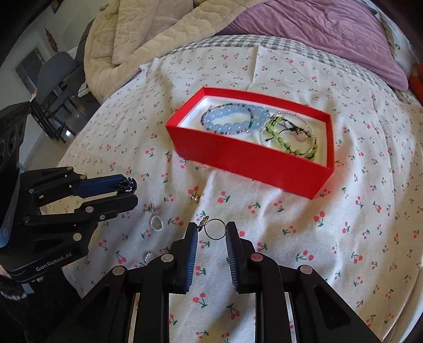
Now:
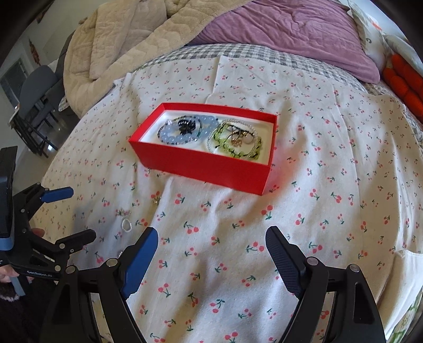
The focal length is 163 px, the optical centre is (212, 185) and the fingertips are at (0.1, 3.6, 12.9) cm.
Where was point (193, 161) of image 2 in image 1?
[242, 154]
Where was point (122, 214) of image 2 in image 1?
[151, 210]
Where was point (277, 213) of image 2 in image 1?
[328, 220]
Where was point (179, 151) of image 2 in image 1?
[228, 141]
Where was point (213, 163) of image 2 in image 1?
[267, 159]
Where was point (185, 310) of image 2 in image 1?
[222, 323]
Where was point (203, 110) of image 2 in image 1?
[250, 99]
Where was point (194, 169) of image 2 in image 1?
[242, 164]
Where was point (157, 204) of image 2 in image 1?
[198, 202]
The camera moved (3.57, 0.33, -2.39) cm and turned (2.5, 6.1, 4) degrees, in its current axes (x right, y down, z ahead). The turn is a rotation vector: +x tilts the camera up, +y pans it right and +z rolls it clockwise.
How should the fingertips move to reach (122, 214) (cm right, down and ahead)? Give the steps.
Match in image 1: (151, 210)
Lens distortion: too large to triangulate
Depth by eye ≈ 20.3 cm
Right of the camera ≈ -12.8 cm
Down from the camera ≈ 4.1 cm
Offset = (right, down, depth) - fingertips = (-12.8, 4.1, 20.3) - (0.1, 3.6, 12.9) = (-12.9, 0.5, 7.4) cm
If I closed now, would that point be between the fingertips? no
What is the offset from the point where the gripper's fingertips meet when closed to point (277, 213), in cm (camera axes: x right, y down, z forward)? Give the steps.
Match in image 1: (328, 220)
Lens distortion: too large to triangulate
Depth by eye ≈ 16.8 cm
Right of the camera ≈ 7.2 cm
Down from the camera ≈ 3.1 cm
Offset = (right, down, depth) - fingertips = (7.2, 3.1, 16.8) - (0.1, 3.6, 12.9) = (7.1, -0.5, 3.9) cm
If I closed now, would that point be between the fingertips? no
